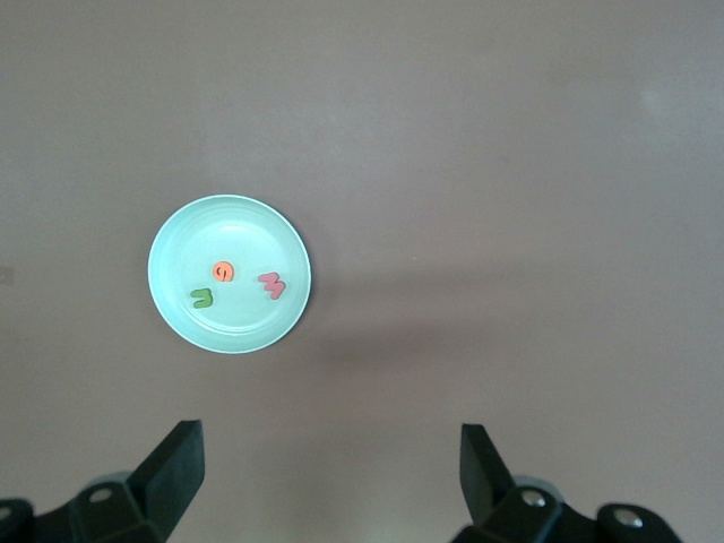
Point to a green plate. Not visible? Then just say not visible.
<243, 232>

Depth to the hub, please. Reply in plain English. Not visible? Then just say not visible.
not visible

